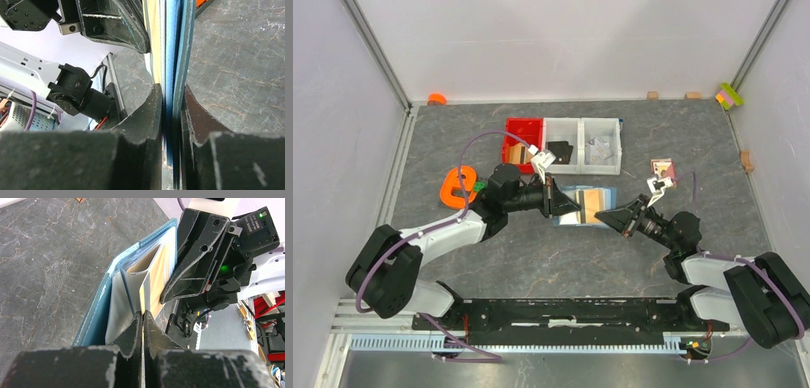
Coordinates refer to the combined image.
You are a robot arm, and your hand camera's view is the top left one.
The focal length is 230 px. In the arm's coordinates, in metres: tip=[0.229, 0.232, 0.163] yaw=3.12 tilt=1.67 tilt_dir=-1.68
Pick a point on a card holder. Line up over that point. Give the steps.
Card holder: pixel (180, 23)
Going straight down, the gripper lands at: (281, 164)
Gap right in the picture ≈ 0.046 m (measured parallel to the ground, though from here the point appears left of the landing spot)
Gap up in the picture ≈ -0.022 m (measured parallel to the ground, though from here the point appears above the landing spot)
Picture right, in the arm's axes = (cos(yaw), sin(yaw)) = (cos(3.12), sin(3.12)) = (-1.000, 0.022)
Picture up, in the arm's axes = (-sin(yaw), cos(yaw)) = (-0.022, -1.000)
Move = gap right × picture right + gap up × picture up = 0.046 × (-1.000, 0.022) + (-0.022) × (-0.022, -1.000) = (-0.046, 0.023) m
Target = tip + move = (0.229, 0.232) + (-0.046, 0.023) = (0.183, 0.255) m
Length of the move = √((-0.046)² + 0.023²) = 0.051 m
Lined up before the move (within 0.02 m)? 0.051 ≥ 0.02, so no
